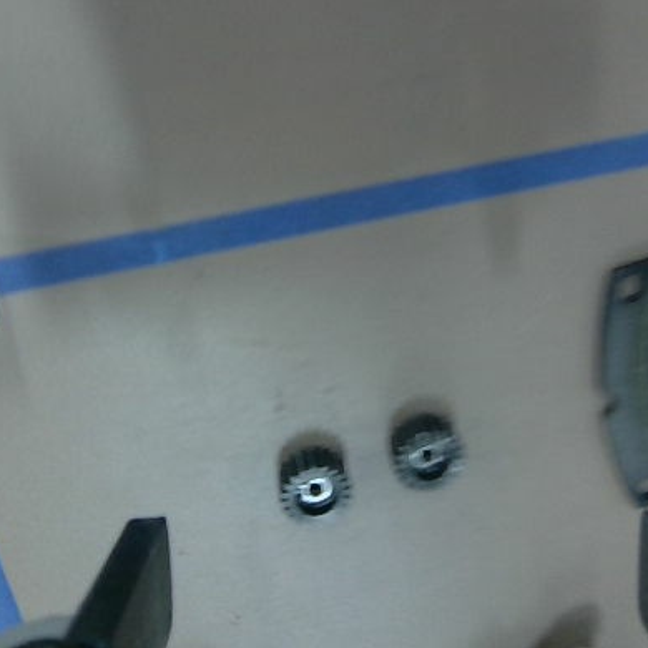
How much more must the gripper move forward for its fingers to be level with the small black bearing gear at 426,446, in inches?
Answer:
approximately 4.4in
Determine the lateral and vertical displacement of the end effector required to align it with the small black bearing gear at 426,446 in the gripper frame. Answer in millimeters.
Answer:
18mm right, 23mm down
